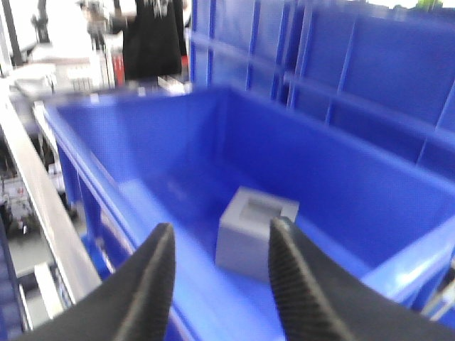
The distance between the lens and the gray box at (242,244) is 18 inches.
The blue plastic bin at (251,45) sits 34 inches from the camera.
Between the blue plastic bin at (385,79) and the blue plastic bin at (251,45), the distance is 15 inches.
